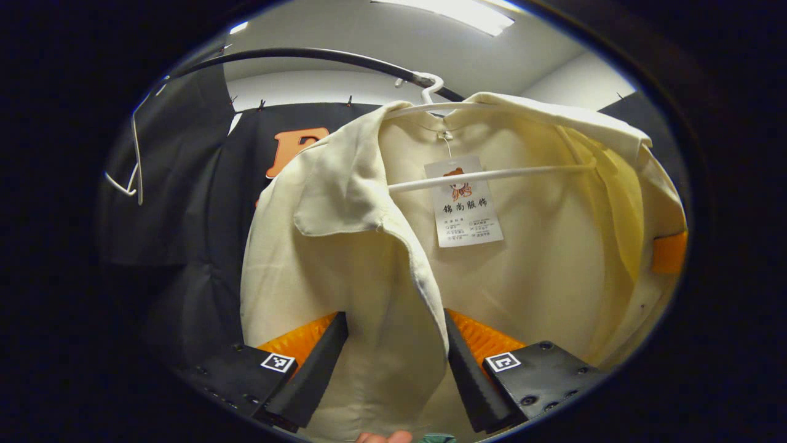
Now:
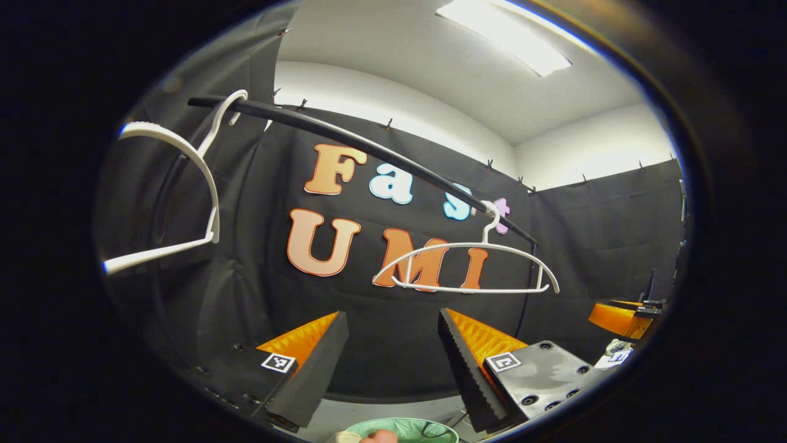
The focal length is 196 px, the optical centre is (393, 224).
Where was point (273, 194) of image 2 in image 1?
[240, 192]
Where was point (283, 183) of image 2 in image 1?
[248, 179]
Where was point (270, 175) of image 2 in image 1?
[235, 173]
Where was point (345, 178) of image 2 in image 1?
hidden
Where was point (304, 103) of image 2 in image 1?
[262, 104]
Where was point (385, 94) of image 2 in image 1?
[347, 84]
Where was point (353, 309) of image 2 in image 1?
hidden
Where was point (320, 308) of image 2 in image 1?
hidden
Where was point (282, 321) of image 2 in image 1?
hidden
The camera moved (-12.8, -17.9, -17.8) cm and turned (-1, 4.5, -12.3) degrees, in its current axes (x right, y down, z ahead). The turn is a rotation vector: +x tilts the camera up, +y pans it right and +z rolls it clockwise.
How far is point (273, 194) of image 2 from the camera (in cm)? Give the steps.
Same point in image 1: (240, 192)
Lens distortion: too large to triangulate
Estimated depth ≈ 81.7 cm
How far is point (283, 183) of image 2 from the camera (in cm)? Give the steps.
Same point in image 1: (248, 179)
Lens distortion: too large to triangulate
Estimated depth ≈ 83.5 cm
